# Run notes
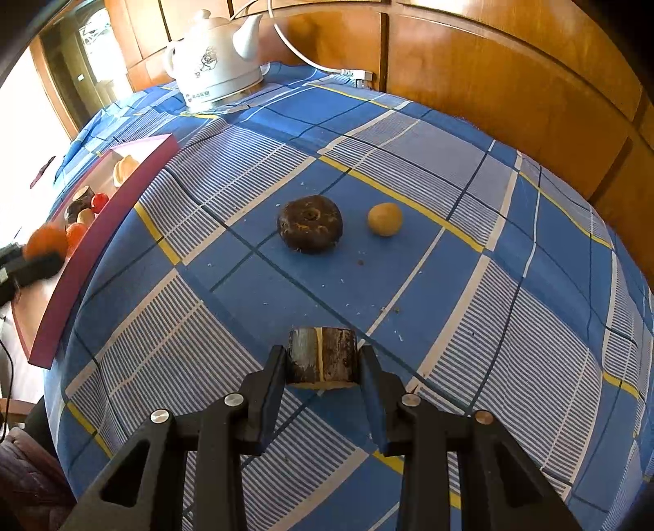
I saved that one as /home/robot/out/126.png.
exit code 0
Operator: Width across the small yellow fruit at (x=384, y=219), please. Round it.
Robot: 1in
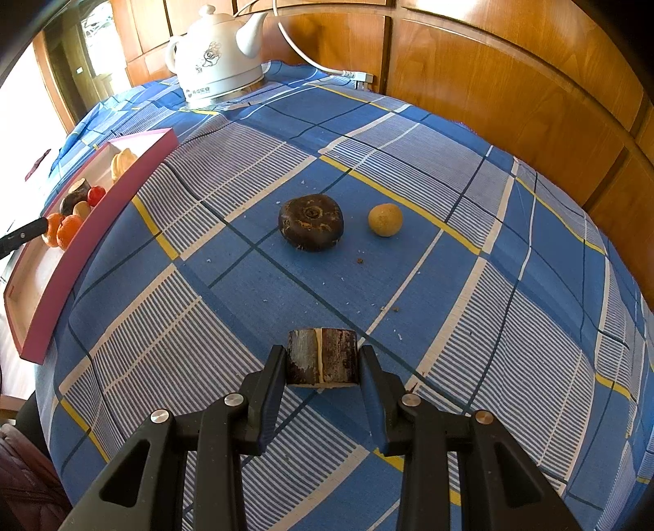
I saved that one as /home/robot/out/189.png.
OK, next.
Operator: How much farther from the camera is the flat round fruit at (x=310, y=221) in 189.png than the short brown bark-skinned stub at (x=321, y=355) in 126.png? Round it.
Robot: 2in
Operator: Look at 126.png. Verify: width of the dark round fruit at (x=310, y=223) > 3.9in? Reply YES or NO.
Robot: NO
